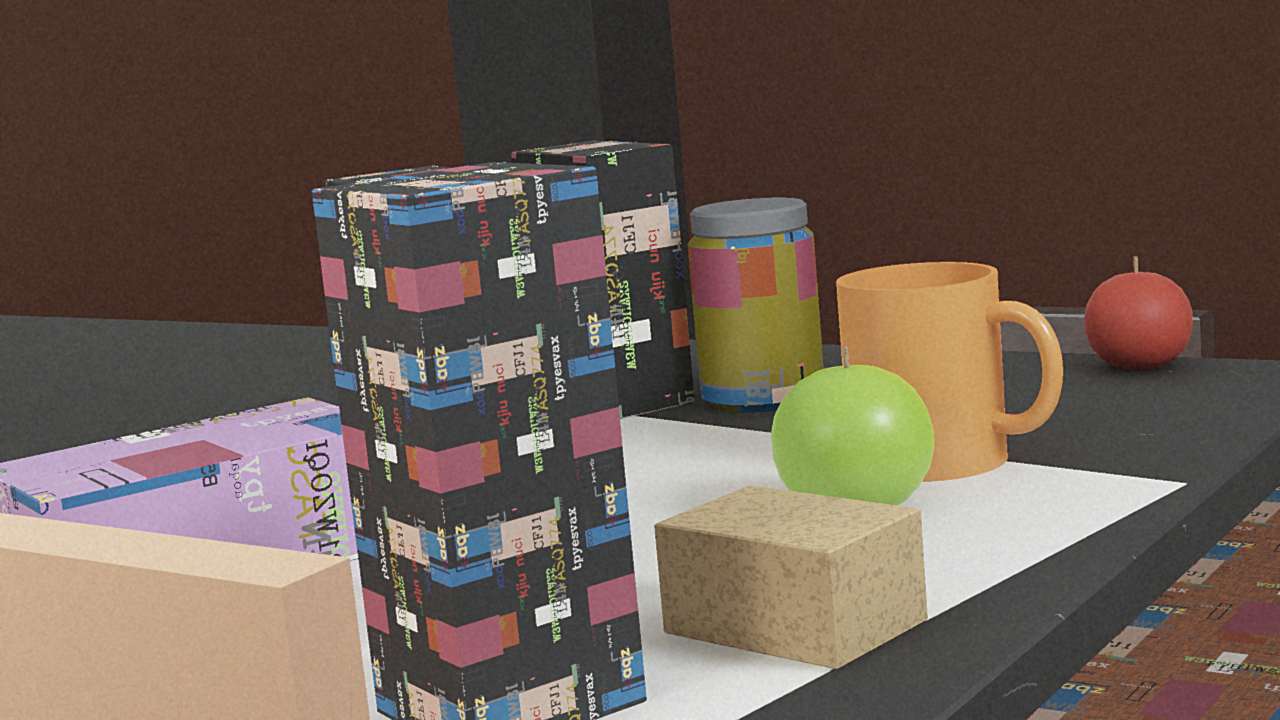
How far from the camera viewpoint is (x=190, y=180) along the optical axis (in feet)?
16.64

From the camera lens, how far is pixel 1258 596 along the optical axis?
8.669 ft

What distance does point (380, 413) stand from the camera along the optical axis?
65.4 cm

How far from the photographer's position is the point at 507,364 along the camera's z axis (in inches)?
25.16

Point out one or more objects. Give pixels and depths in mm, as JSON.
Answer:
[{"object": "mug", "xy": [948, 354], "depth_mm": 931}]

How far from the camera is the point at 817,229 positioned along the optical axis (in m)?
4.02

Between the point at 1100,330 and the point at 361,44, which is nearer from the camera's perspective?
the point at 1100,330

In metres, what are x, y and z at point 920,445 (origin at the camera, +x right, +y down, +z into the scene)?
(0.129, 0.039, 0.871)

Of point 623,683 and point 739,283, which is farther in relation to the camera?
point 739,283

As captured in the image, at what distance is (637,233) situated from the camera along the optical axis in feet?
3.71

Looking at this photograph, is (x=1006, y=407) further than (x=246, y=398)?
No

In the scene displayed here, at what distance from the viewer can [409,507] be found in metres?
0.65

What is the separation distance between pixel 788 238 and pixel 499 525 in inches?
19.68

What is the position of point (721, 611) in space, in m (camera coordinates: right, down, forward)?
(0.032, 0.097, 0.736)

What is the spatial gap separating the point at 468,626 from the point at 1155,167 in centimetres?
315.2

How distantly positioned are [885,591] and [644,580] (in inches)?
5.54

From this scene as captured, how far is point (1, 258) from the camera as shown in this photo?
18.349 ft

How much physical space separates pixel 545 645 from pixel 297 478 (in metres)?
0.26
